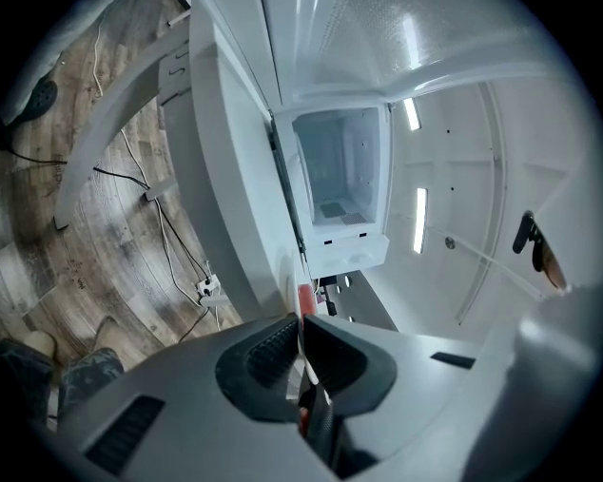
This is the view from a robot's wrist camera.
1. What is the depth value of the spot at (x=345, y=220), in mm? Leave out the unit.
407
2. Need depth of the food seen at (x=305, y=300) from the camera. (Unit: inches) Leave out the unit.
6.1
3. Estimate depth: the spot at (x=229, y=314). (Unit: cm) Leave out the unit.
100.1
